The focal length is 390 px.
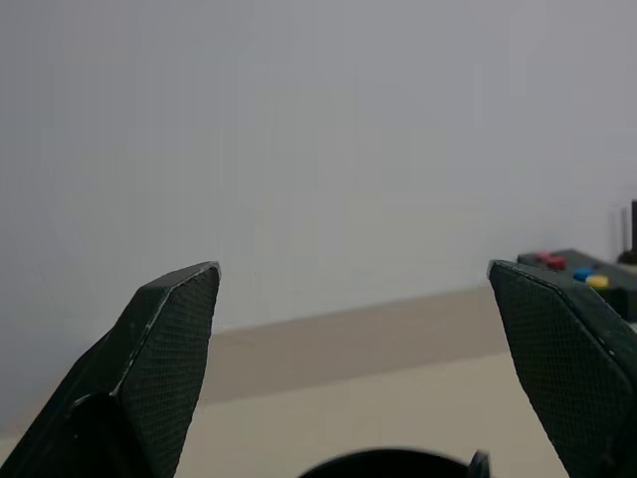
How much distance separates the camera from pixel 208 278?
9.6 cm

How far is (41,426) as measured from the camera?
0.180 feet

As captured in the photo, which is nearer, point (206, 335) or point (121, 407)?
point (121, 407)

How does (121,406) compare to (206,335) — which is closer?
(121,406)

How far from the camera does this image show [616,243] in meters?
0.645

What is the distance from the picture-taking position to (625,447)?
5.8 cm

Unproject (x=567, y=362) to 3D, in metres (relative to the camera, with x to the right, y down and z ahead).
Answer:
(0.045, 0.022, 0.070)

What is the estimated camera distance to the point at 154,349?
66mm

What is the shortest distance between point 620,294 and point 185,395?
52.2 cm

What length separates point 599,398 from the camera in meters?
0.062

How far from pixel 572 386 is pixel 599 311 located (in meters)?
0.014

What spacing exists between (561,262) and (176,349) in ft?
1.900

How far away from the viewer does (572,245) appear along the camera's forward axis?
64.0cm

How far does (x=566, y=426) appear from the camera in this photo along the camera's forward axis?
7.1 centimetres

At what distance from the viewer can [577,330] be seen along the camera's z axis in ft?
0.220

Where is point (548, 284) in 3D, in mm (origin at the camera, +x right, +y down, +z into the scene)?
(45, 9, 76)

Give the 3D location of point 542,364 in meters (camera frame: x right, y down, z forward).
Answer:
(0.045, 0.025, 0.077)

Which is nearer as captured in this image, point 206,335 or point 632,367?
point 632,367
